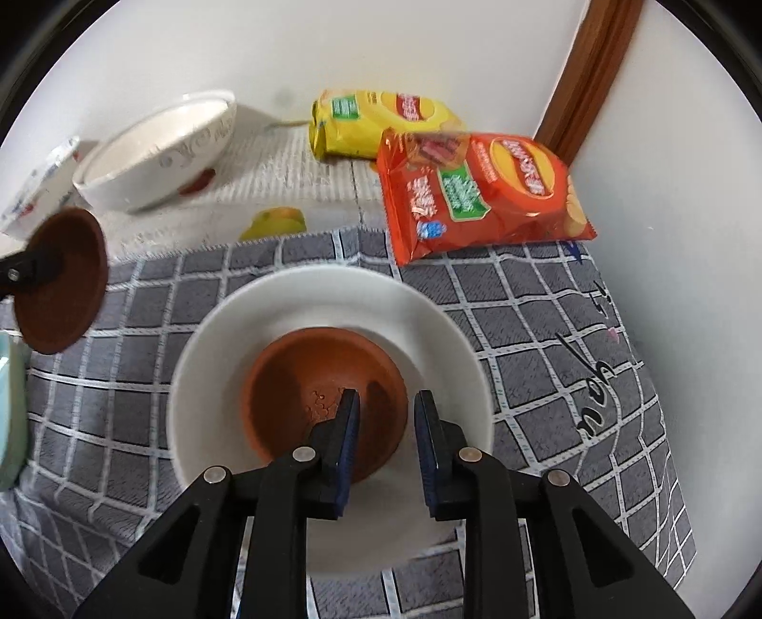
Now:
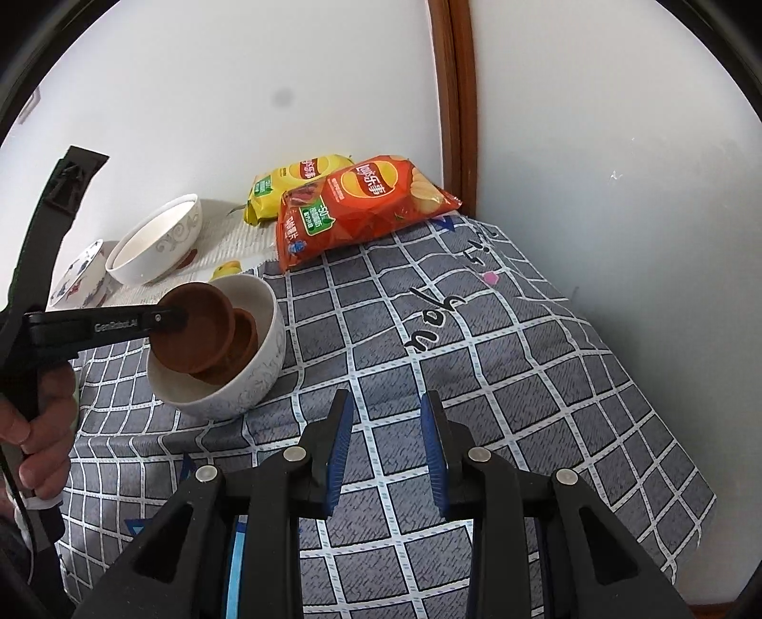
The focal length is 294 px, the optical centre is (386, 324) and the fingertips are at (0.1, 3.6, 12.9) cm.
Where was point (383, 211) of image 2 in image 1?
[541, 220]
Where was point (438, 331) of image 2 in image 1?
[602, 412]
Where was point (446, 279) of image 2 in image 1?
[593, 335]
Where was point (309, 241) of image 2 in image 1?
[451, 227]
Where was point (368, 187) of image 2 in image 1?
[525, 179]
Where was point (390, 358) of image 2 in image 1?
[569, 446]
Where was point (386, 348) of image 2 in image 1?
[562, 430]
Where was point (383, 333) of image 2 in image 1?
[548, 402]
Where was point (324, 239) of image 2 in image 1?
[470, 232]
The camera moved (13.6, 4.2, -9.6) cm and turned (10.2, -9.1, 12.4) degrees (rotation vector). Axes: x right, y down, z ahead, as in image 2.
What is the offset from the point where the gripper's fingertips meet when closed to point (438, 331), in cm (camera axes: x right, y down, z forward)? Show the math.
Same point in image 1: (602, 412)
Lens distortion: too large to triangulate
Depth ≈ 21.0 cm
Right of the camera = (x - centre x) × depth / focal length = (438 - 386) × 21.0 / 294 = 3.7 cm
Down from the camera = (y - centre y) × depth / focal length = (331 - 324) × 21.0 / 294 = 0.5 cm
From the fingertips = (right, down, depth) - fingertips = (3.7, 0.5, 21.0) - (0.1, 3.6, 12.9) = (3.6, -3.1, 8.1) cm
Would the fingertips close on that exact spot? no
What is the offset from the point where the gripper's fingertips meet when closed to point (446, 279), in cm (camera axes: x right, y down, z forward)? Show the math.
Same point in image 1: (593, 335)
Lens distortion: too large to triangulate
Depth ≈ 25.5 cm
Right of the camera = (x - centre x) × depth / focal length = (446 - 386) × 25.5 / 294 = 5.2 cm
Down from the camera = (y - centre y) × depth / focal length = (279 - 324) × 25.5 / 294 = -3.9 cm
From the fingertips = (right, down, depth) - fingertips = (5.2, -3.9, 25.5) - (0.1, 3.6, 12.9) = (5.1, -7.5, 12.6) cm
Would the fingertips close on that exact spot? no
